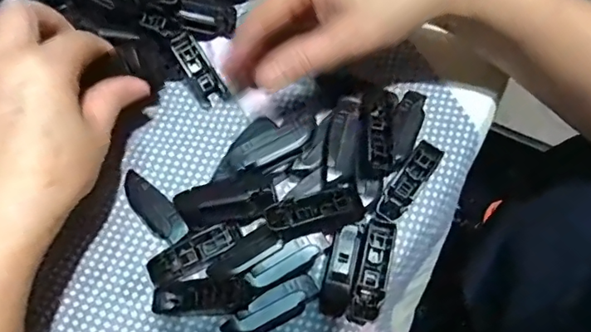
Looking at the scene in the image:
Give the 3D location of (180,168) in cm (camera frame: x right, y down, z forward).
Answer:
(-7.3, 0.2, 32.0)

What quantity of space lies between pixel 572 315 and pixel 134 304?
1.139 feet

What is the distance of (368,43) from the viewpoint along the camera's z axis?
0.866ft

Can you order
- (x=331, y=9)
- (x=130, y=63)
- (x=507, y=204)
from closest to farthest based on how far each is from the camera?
1. (x=331, y=9)
2. (x=130, y=63)
3. (x=507, y=204)

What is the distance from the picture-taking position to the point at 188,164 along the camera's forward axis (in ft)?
1.052

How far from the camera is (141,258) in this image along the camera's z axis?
0.300 m

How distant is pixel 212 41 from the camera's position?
353 millimetres

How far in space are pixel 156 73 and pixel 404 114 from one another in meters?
0.165

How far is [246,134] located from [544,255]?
0.288 meters

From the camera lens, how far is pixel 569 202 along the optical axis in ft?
1.322

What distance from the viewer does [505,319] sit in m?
0.474

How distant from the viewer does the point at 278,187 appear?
0.314 metres

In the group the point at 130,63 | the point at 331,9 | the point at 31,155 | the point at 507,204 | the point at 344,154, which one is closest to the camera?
the point at 31,155

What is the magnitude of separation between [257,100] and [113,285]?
0.472 ft

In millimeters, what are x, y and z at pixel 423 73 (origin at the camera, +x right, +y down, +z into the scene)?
(87, -63, 345)

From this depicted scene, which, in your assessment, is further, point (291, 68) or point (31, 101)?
point (291, 68)

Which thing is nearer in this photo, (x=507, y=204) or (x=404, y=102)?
(x=404, y=102)

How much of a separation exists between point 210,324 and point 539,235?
0.301 metres

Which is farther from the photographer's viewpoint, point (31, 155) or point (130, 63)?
point (130, 63)

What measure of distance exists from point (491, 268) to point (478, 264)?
0.015 metres

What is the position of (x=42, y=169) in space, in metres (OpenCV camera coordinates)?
(-0.112, 0.002, 0.225)

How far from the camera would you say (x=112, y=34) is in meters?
0.322

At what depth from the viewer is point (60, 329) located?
0.929ft
